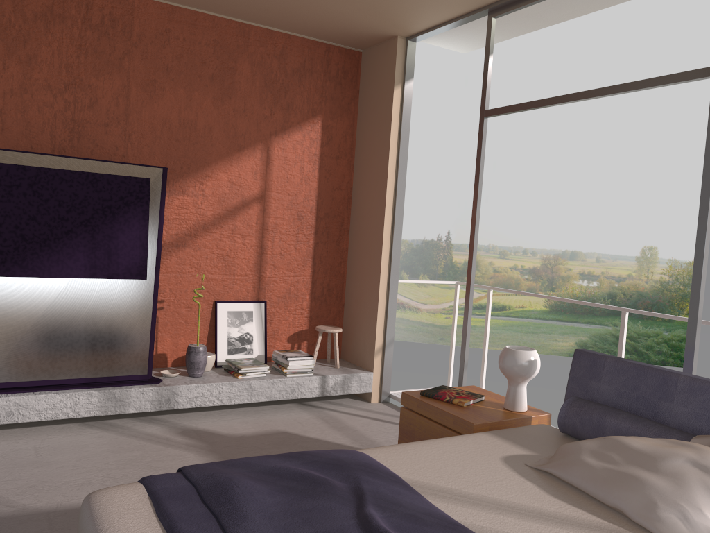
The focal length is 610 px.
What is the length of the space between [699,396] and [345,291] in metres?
3.58

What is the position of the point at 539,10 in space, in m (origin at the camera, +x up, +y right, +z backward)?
(1.85, 1.33, -4.43)

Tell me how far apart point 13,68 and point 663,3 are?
21.9 m

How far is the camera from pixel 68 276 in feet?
13.7

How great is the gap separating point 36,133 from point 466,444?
12.0 ft

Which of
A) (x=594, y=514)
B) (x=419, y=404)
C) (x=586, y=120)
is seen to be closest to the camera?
(x=594, y=514)

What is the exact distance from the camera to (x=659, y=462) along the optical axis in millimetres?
2172

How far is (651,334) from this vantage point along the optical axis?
21.0m

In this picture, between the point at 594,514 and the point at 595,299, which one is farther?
the point at 595,299

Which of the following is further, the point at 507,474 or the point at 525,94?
the point at 525,94

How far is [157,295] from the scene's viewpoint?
178 inches

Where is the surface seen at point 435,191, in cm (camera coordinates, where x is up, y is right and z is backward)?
(268, 286, -2193)

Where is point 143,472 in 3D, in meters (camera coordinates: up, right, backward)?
(-1.20, -1.23, -3.56)

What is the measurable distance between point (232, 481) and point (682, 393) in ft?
6.35

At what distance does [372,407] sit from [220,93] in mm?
2915

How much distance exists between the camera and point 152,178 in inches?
175

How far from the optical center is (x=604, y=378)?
2.99 m

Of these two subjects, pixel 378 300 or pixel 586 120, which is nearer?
pixel 378 300

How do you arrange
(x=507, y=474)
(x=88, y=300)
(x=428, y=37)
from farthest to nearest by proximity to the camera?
(x=428, y=37) > (x=88, y=300) > (x=507, y=474)

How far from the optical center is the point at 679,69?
20.5 meters

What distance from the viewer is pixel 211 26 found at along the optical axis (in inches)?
196

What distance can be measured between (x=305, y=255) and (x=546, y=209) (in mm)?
17452

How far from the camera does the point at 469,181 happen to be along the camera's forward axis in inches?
856
